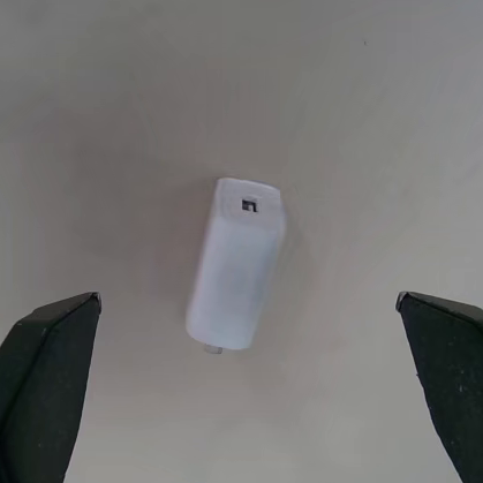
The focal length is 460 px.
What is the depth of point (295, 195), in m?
0.155
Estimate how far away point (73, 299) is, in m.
0.098
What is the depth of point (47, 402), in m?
0.072
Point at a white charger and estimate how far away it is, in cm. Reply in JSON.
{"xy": [236, 263], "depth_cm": 14.0}
